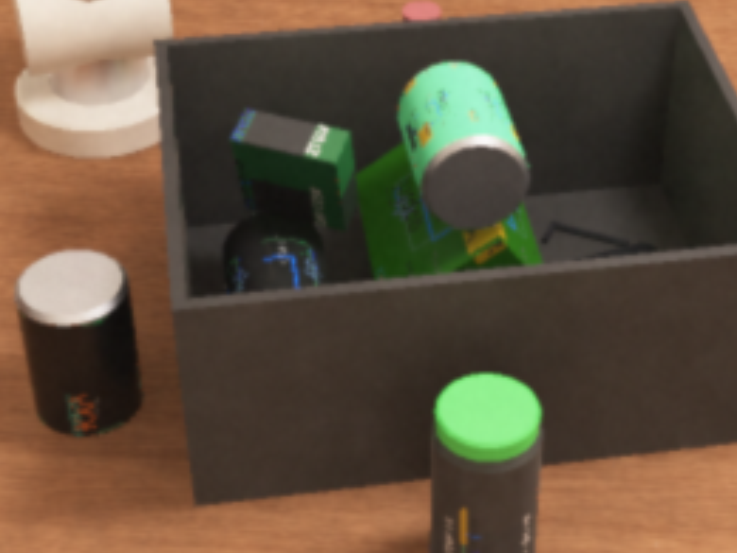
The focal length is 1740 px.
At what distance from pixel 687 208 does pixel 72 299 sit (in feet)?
1.575

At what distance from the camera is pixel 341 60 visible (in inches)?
50.74

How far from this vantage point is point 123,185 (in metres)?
1.417

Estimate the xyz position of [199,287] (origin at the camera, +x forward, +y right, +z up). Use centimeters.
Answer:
(131.4, -12.5, -0.8)

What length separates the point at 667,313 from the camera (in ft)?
3.591

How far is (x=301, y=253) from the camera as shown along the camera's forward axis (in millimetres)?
1232

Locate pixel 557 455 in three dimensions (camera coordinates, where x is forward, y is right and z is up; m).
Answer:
(1.164, 0.126, -0.120)

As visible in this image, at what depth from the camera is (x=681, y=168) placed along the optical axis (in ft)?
4.379

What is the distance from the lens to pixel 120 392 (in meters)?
1.184

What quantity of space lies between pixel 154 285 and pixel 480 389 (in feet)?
1.219

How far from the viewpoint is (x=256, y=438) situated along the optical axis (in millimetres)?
1116

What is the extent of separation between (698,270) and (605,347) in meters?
0.080

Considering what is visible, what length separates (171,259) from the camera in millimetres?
1076
